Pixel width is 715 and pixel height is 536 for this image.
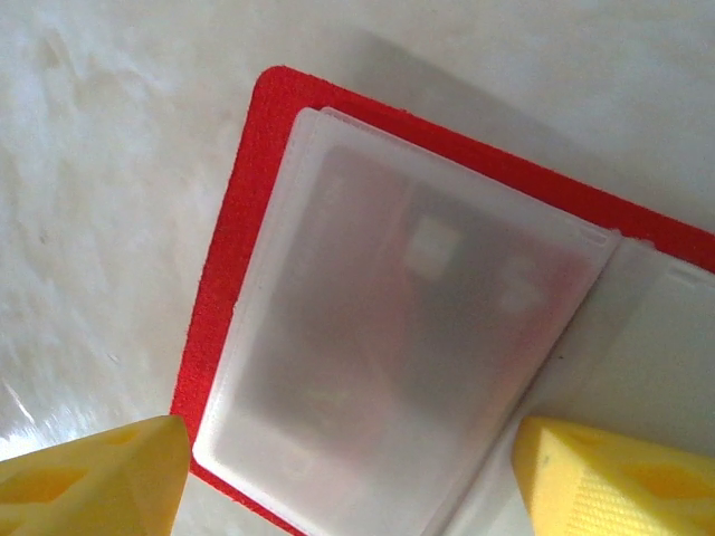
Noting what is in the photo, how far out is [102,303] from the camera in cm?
16.1

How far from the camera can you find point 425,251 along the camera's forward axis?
8.4cm

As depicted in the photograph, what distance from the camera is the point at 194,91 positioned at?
0.126 m

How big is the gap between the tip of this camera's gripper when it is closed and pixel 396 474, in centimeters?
1.2

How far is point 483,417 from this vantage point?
0.289ft

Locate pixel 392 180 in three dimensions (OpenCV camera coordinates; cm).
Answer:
(0.7, -1.8, 8.4)

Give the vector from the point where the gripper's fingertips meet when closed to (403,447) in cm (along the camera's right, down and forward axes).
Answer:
(0.9, 0.2, 0.1)

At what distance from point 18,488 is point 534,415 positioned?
91mm

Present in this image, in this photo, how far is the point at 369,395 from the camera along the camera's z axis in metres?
0.094

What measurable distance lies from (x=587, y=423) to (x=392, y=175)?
2.41 inches

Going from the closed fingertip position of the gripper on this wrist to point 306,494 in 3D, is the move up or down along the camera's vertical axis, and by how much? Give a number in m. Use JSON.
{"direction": "down", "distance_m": 0.018}

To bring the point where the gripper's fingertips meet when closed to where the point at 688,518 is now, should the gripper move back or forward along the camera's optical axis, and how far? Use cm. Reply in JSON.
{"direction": "back", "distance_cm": 3.7}

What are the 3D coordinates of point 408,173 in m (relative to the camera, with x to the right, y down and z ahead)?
(0.010, -0.019, 0.083)

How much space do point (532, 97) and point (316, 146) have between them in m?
0.044

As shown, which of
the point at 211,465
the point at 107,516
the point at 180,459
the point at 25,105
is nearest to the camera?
the point at 107,516

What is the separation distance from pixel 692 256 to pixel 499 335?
0.117 feet

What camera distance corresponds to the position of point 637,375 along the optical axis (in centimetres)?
8.0

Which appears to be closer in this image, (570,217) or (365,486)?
(570,217)

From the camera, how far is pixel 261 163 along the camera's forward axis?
0.100 metres

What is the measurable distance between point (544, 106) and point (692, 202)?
3.1cm

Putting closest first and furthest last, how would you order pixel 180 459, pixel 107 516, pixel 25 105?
pixel 107 516 → pixel 180 459 → pixel 25 105

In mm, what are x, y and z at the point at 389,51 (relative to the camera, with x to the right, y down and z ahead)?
(7, -50, 98)

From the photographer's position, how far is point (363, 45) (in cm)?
10.1

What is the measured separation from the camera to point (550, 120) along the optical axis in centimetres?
8.5

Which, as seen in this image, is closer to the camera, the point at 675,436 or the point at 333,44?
the point at 675,436

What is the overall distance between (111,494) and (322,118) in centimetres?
7.4

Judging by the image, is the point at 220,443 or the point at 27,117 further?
the point at 27,117
